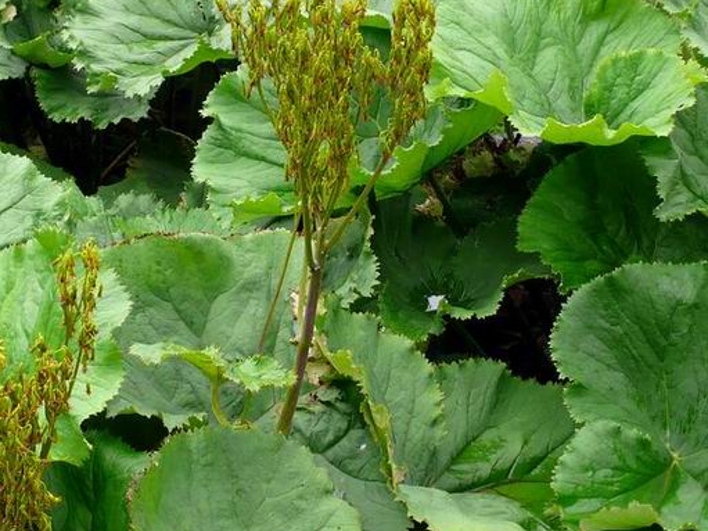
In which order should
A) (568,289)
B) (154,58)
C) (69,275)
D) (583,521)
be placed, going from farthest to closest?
1. (154,58)
2. (568,289)
3. (583,521)
4. (69,275)

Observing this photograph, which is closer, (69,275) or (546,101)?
(69,275)

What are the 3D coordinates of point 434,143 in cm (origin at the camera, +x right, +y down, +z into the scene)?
(13, -20, 197)

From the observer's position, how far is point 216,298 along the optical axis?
1.77 m

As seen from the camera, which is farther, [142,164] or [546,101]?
[142,164]

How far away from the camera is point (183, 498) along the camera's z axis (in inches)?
56.9

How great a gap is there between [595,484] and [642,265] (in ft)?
1.10

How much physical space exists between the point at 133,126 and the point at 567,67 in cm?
122

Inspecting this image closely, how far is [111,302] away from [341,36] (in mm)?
497

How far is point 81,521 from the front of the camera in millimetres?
1523

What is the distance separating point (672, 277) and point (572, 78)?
1.65 feet

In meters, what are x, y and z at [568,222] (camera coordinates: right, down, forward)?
(0.34, -0.07, 1.99)

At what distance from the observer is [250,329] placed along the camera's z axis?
1743 millimetres

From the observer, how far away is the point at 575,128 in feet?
6.09

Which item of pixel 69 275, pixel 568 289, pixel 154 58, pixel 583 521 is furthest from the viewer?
pixel 154 58

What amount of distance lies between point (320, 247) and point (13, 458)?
442 mm

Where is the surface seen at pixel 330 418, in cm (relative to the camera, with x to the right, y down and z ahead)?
(-4, 21, 172)

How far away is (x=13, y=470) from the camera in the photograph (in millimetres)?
1228

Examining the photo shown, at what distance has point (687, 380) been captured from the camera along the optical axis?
176 cm

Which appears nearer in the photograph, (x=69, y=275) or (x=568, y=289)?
(x=69, y=275)

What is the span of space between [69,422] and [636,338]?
2.66 feet

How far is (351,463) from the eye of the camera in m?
1.69

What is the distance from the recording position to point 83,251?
1.36 meters
